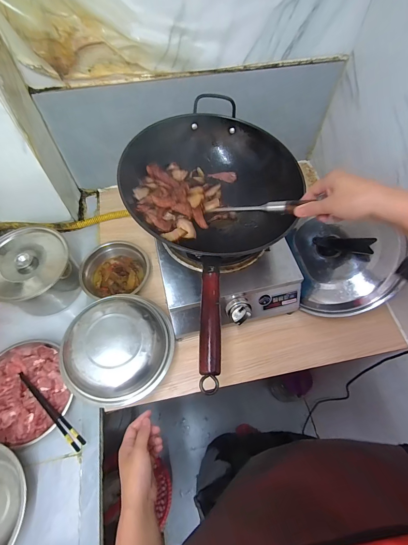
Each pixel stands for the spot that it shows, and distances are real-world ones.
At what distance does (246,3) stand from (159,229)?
0.525m

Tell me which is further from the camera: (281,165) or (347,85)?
(347,85)

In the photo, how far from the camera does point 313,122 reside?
32.75 inches

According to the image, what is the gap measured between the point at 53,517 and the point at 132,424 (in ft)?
0.781

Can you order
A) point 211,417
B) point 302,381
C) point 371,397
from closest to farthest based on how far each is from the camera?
point 371,397
point 302,381
point 211,417

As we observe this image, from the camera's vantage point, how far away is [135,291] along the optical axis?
68.0 centimetres

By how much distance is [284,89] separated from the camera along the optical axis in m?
0.753

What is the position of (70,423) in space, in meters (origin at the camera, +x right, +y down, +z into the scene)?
(-0.277, 0.313, 0.572)

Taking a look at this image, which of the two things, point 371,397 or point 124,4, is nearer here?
point 124,4

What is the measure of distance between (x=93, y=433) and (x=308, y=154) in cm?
103.0

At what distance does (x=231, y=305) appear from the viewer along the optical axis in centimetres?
61.1

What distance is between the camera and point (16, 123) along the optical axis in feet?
1.861

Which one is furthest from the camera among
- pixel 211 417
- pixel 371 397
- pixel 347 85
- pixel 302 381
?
pixel 211 417

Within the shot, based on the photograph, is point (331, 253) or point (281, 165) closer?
point (281, 165)

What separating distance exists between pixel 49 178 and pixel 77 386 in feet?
1.653

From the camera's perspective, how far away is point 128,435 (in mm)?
486

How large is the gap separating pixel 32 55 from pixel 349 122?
769 millimetres

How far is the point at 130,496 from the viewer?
406mm

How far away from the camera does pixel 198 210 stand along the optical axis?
1.804 feet

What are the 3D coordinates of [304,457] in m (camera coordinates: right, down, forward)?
(0.101, 0.186, 0.278)

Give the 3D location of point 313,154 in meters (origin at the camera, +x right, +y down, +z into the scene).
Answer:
(0.375, -0.403, 0.940)

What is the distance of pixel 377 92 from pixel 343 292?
1.537ft

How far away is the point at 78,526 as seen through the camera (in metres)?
0.506
